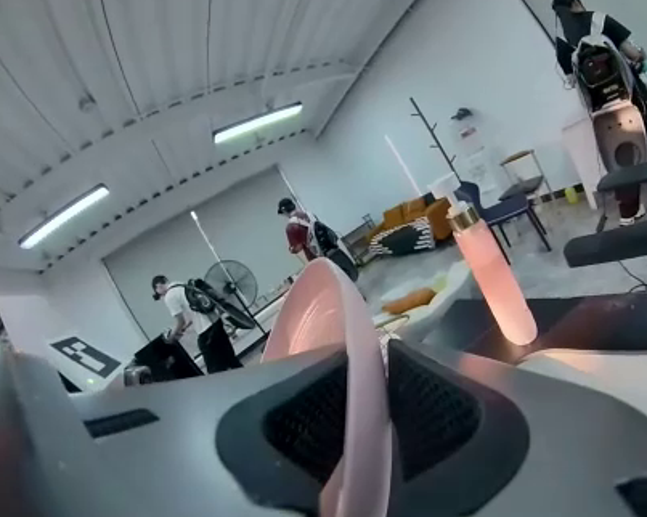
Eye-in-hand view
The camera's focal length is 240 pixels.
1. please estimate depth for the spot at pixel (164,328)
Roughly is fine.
380 cm
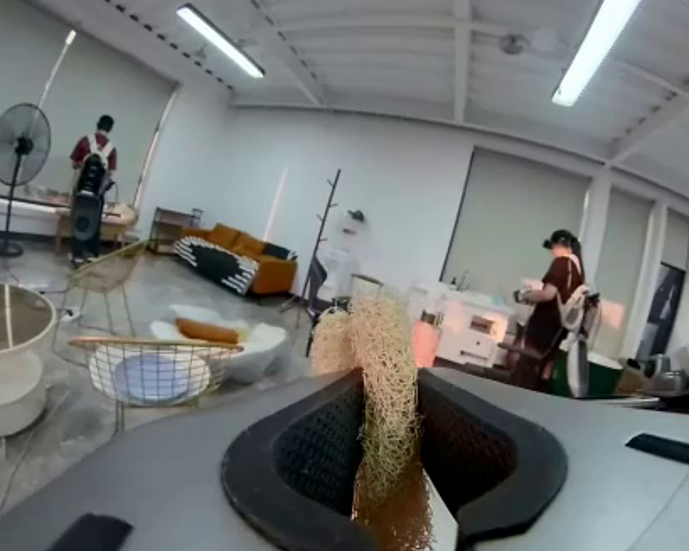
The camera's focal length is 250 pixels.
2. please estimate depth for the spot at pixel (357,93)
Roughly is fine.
287 cm
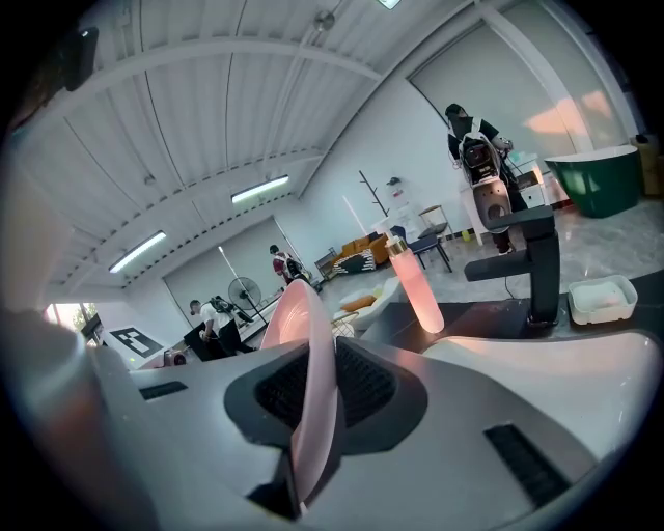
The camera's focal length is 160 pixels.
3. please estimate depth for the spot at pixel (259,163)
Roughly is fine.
236 cm
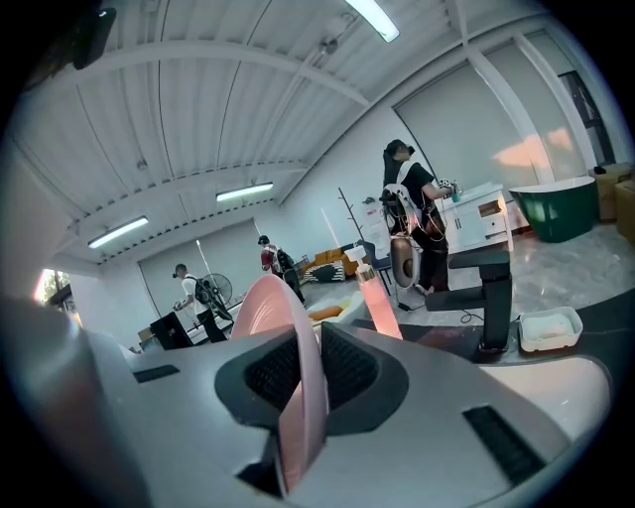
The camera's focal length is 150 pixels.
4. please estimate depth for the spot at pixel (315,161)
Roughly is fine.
306 cm
